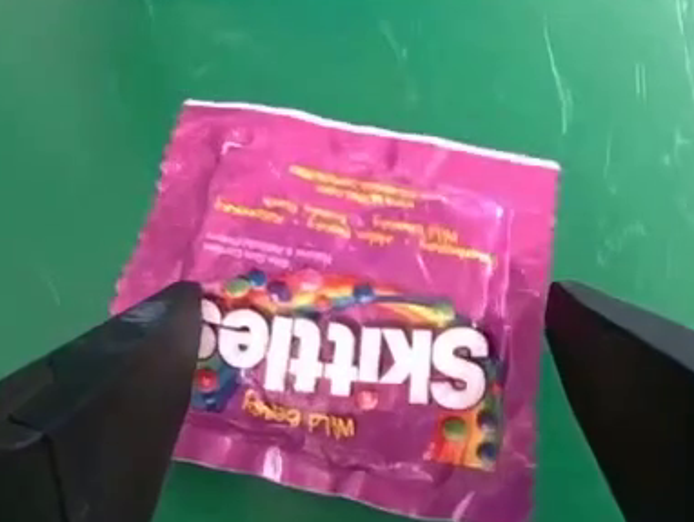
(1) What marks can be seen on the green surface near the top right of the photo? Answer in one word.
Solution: Scratches
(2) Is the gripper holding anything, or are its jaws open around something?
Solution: The dark jaws are open on either side of a Skittles packet and don't appear to be gripping it firmly.
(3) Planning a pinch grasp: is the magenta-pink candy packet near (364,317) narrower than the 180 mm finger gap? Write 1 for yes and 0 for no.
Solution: 1
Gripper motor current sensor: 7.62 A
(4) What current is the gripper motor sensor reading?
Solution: 7.62 A
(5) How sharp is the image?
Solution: Slightly soft and blurry
